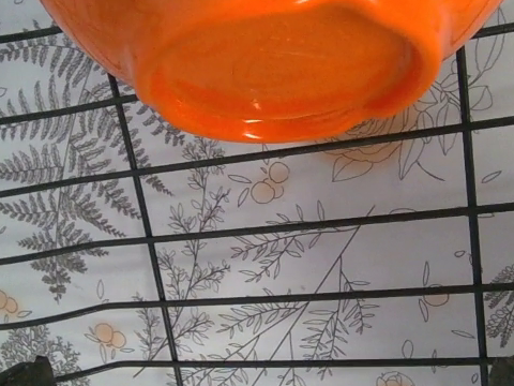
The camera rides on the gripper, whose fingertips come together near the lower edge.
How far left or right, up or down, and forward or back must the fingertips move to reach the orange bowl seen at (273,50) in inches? right: 0.0 inches, up: 2.5 inches and forward: 0.5 inches
